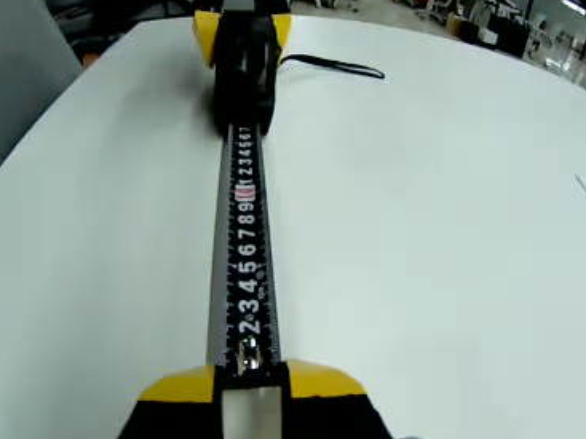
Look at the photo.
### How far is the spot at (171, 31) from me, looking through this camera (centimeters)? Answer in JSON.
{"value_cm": 45.2}

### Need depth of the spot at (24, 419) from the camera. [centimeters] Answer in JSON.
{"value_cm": 9.4}

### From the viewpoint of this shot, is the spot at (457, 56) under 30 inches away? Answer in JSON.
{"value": true}

